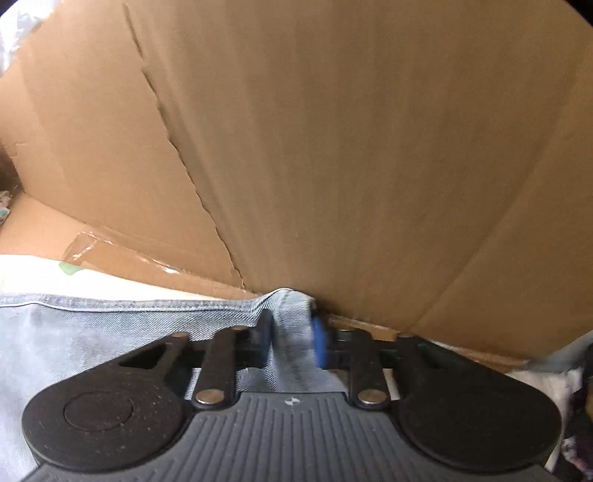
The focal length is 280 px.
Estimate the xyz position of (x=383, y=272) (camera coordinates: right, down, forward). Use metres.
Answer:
(0.041, 0.008, 0.124)

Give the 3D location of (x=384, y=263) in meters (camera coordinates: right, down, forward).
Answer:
(0.040, 0.004, 0.120)

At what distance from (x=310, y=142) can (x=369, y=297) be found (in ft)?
0.294

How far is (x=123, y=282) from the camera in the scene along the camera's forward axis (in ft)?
0.628

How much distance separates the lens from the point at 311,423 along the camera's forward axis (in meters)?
0.050

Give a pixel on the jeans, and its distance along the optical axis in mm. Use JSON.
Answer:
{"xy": [93, 334], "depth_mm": 144}

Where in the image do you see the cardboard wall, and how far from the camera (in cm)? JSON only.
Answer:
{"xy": [334, 130], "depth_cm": 8.0}

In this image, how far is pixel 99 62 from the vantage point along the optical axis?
0.263 feet

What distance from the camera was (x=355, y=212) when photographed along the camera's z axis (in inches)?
4.08

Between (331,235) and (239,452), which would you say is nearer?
(239,452)

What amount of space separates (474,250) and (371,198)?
47mm

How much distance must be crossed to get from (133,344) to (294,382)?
4.01 inches

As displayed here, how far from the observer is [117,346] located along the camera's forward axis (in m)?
0.142

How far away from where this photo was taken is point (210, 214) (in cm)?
14.1

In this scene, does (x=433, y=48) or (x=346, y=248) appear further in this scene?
(x=346, y=248)

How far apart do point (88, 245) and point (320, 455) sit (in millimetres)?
305

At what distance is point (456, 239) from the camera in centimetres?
9.3

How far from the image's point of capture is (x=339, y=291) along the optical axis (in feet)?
0.490

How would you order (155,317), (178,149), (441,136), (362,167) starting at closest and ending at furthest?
(441,136) → (362,167) → (178,149) → (155,317)
